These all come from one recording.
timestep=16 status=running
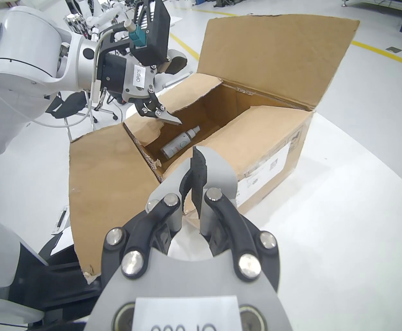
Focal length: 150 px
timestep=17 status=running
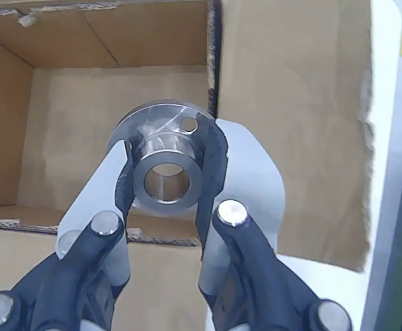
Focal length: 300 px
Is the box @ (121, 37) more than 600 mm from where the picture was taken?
no
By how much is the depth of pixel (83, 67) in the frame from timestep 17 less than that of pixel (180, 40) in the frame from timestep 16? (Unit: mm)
2617
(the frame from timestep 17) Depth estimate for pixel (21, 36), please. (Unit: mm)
350
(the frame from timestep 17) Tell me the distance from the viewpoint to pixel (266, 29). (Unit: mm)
248
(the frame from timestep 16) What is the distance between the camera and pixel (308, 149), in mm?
357
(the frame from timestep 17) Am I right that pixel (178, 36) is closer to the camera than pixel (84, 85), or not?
yes
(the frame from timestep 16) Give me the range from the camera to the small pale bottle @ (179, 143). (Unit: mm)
396
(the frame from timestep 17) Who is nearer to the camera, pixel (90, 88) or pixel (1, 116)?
pixel (1, 116)
